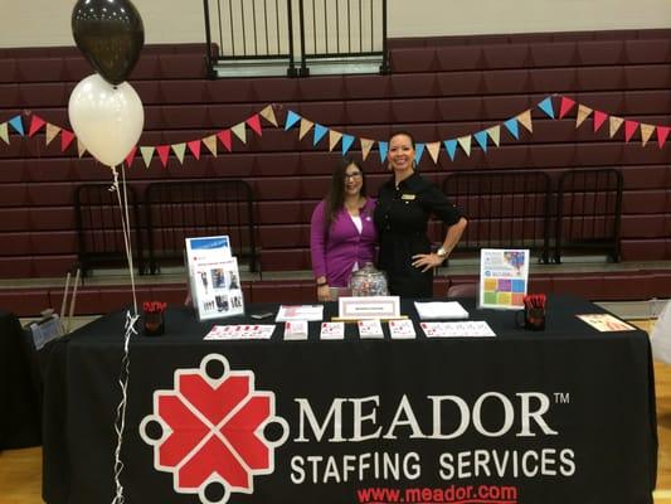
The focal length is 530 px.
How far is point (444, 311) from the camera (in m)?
2.117
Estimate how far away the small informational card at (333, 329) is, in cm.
192.9
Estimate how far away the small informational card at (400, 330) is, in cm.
191.1
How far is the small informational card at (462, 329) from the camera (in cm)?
190.2
